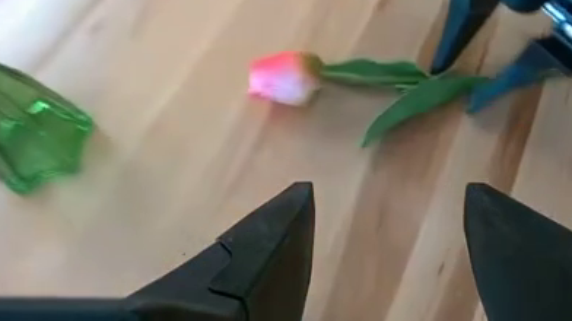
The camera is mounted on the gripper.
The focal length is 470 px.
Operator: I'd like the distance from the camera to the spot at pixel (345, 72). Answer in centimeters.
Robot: Roughly 30.9 cm.
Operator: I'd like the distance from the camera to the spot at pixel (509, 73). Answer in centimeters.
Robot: Roughly 26.2 cm.
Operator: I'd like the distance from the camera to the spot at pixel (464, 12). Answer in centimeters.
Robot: Roughly 26.8 cm.
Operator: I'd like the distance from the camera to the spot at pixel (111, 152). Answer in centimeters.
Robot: Roughly 30.5 cm.
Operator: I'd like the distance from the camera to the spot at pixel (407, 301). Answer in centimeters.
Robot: Roughly 25.9 cm.
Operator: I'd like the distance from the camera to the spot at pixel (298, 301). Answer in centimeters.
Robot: Roughly 9.0 cm.
